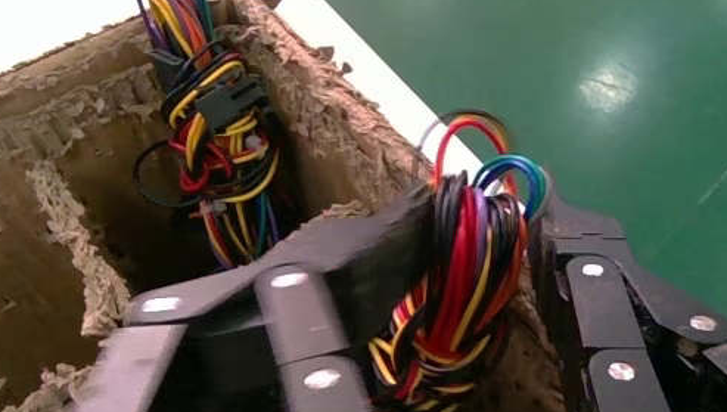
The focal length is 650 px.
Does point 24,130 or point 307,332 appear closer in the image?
point 307,332

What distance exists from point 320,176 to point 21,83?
10.2 centimetres

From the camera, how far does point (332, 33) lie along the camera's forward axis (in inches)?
25.35

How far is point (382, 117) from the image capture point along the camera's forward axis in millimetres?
202

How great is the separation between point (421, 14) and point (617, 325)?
1.694 metres

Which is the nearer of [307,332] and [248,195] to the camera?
[307,332]

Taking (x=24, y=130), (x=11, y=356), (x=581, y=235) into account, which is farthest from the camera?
(x=11, y=356)

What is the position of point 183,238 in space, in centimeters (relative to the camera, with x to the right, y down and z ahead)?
(-7.6, 1.4, 28.9)

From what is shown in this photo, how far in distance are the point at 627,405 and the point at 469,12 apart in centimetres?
171.3

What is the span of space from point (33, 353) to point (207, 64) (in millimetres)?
164

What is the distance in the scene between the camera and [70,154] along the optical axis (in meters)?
0.242

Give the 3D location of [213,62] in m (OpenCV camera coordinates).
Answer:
(-0.049, -0.047, 0.218)

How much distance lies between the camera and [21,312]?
28.1 cm

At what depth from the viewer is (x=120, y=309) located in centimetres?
19.7

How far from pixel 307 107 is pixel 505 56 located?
1.450 meters

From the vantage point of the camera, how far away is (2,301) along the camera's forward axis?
0.272 metres

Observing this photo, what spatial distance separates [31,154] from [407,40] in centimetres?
149.4

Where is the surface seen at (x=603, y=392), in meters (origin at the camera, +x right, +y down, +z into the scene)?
(0.032, 0.025, 0.084)

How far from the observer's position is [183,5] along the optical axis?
21.1 cm

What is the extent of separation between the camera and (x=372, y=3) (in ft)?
5.726

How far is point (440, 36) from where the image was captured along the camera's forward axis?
1646mm

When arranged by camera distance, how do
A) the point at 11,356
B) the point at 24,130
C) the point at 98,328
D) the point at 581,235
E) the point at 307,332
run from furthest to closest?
the point at 11,356, the point at 24,130, the point at 98,328, the point at 581,235, the point at 307,332

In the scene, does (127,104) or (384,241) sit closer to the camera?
(384,241)
